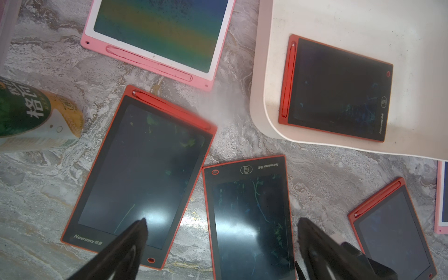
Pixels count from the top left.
Question: how much to nudge the hand left or right for the pink tablet at (167,36)
(A) left 82 mm
(B) right 82 mm
Answer: A

Question: State the distance between the gripper fingertips and the stylus at (293,51).
(A) 280 mm
(B) 518 mm
Answer: A

Question: The pink tablet at (167,36) — depth?
(A) 422 mm
(B) 131 mm
(C) 235 mm
Answer: C

